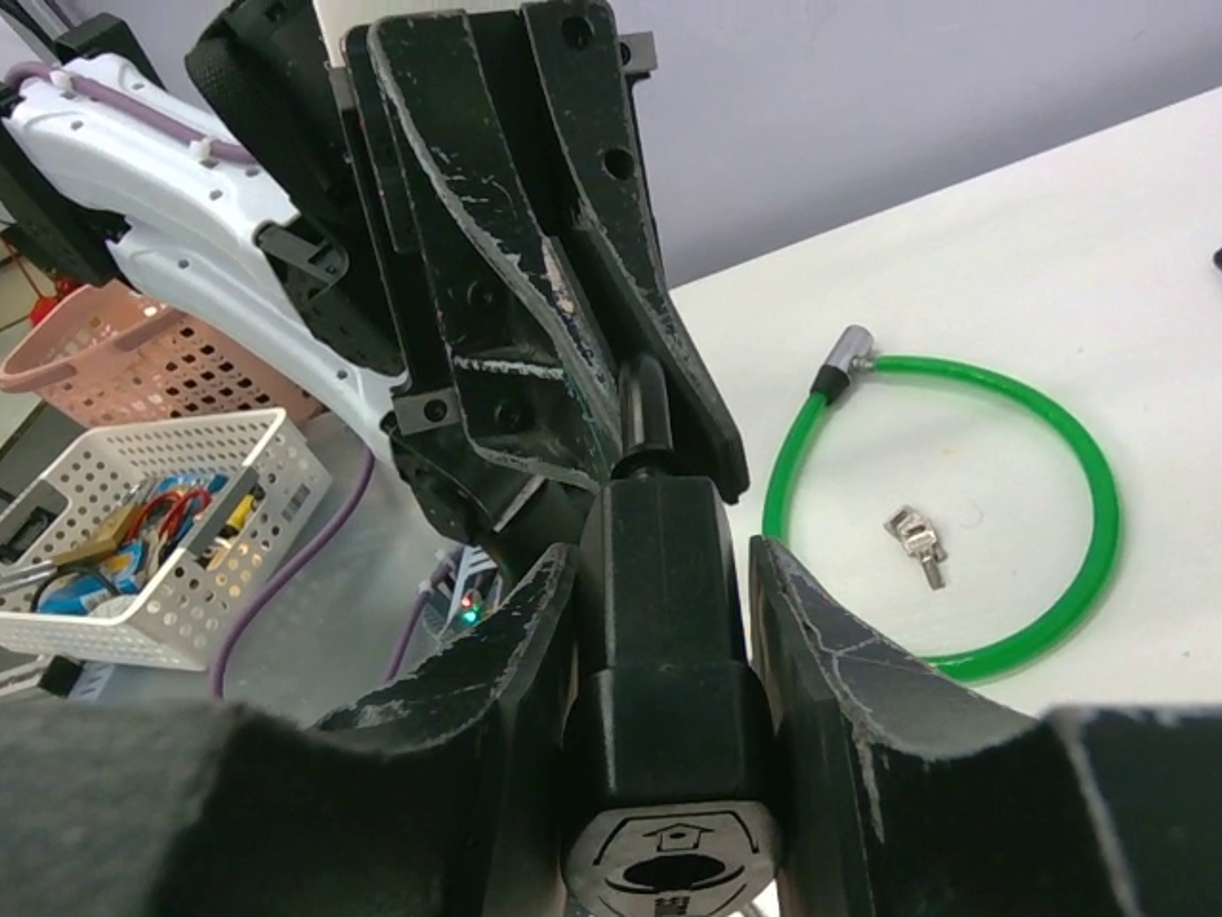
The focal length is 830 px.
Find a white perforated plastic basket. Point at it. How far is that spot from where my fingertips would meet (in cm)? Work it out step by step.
Where the fingertips would meet: pixel (672, 554), depth ≈ 15.0 cm
White perforated plastic basket: pixel (153, 625), depth ≈ 57.1 cm
Ahead = object depth − fingertip depth = 57.1 − 15.0 = 42.1 cm
Right of the fingertips ≈ -36.6 cm
Down from the fingertips ≈ 9.8 cm
Straight-line distance = √(ahead² + right² + down²) = √(42.1² + (-36.6)² + 9.8²) = 56.6 cm
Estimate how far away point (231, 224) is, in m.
0.341
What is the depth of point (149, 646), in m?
0.582
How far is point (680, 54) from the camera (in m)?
0.623
